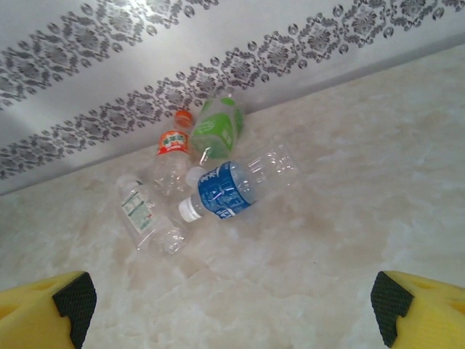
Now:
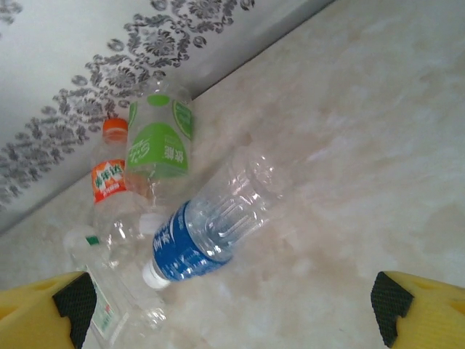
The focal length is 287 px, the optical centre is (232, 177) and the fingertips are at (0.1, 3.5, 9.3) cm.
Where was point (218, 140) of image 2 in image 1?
[257, 141]
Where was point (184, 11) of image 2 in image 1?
[264, 55]
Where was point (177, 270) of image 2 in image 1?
[213, 196]
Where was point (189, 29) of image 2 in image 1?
[262, 67]
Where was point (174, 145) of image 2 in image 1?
[229, 132]
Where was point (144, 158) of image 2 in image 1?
[207, 131]
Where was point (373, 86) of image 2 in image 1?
[368, 126]
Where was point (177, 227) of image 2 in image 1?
[223, 168]
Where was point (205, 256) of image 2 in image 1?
[238, 191]
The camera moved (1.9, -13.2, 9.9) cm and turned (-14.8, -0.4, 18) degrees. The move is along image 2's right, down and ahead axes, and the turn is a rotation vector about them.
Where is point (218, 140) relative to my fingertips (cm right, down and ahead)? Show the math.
In image 1: (257, 141)
Lens distortion: small
With the camera's turn undone = (257, 141) rotated by (14.8, 0.4, -18) degrees = (235, 56)
Disparity in y = 56 - 140 = -84 px
Pixels from centre = 56 - 177 = -121 px
Depth = (focal length · move down - pixels from centre · move ahead) / disparity = (287 · (-13.2) - (-121) · 9.9) / (-84) = (-3788.4 - (-1197.9)) / (-84) = -2590.5 / (-84) = 30.8 cm
Right of the camera = (x - centre x) · depth / focal length = (218 - 232) · 30.8 / 287 = -1.5 cm
Down from the camera = (y - centre y) · depth / focal length = (140 - 177) · 30.8 / 287 = -4.0 cm
Offset = (right, down, depth) - fingertips = (-1.5, -4.0, 30.8) - (0.1, 3.5, 9.3) = (-1.6, -7.5, 21.5) cm
Between the fingers? no
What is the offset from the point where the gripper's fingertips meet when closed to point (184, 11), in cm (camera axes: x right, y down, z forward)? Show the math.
In image 1: (264, 55)
Lens distortion: small
With the camera's turn undone = (264, 55) rotated by (14.8, 0.4, -18) degrees = (213, -50)
Disparity in y = -50 - 11 = -61 px
Pixels from centre = -50 - 177 = -227 px
Depth = (focal length · move down - pixels from centre · move ahead) / disparity = (287 · (-13.2) - (-227) · 9.9) / (-61) = (-3788.4 - (-2247.3)) / (-61) = -1541.1 / (-61) = 25.3 cm
Right of the camera ≈ -4.3 cm
Down from the camera ≈ -14.9 cm
Offset = (right, down, depth) - fingertips = (-4.3, -14.9, 25.3) - (0.1, 3.5, 9.3) = (-4.4, -18.4, 16.0) cm
Between the fingers? no
